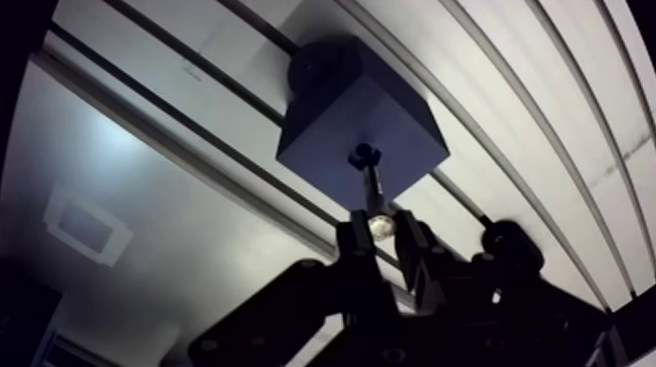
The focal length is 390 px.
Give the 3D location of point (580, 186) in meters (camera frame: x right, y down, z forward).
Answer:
(0.257, 0.002, 0.333)

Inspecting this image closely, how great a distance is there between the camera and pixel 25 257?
392 millimetres

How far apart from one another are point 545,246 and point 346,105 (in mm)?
310

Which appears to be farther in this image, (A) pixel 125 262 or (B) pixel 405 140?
(A) pixel 125 262

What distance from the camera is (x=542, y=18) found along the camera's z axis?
0.24 meters

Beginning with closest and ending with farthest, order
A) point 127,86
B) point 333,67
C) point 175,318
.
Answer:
point 333,67
point 127,86
point 175,318

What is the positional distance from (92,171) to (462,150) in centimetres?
32.5

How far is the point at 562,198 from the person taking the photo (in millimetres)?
334

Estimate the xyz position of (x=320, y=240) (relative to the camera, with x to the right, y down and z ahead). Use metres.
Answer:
(-0.007, 0.055, 0.368)

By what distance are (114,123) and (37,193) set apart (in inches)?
6.03

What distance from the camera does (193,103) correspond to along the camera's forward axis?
0.918ft

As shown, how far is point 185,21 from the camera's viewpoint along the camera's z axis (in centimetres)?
24.0

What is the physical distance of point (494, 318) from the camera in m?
0.09

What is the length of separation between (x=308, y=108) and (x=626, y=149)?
1.023ft

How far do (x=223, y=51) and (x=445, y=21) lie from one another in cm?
15.6

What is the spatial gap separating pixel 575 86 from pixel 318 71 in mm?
209

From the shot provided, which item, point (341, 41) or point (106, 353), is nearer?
point (341, 41)

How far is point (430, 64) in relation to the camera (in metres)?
0.26

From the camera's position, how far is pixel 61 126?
27.4 cm

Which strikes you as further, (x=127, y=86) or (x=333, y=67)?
(x=127, y=86)

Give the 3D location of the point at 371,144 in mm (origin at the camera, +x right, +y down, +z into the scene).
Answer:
(25, -22, 220)

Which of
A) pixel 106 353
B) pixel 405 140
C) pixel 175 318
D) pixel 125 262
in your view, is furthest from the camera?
pixel 106 353

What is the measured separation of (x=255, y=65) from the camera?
26.2 centimetres
